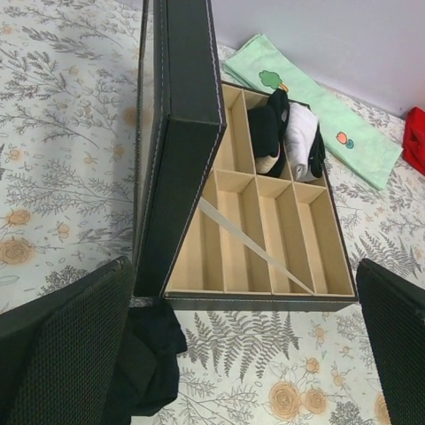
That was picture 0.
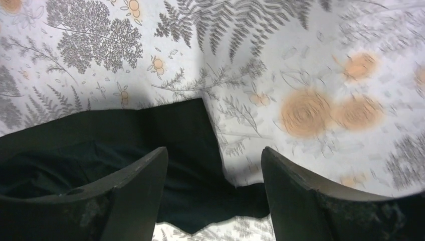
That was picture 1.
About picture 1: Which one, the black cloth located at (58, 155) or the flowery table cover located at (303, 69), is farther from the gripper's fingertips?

the black cloth

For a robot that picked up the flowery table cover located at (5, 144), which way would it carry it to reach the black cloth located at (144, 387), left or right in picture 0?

right

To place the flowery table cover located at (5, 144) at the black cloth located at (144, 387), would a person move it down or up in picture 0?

down

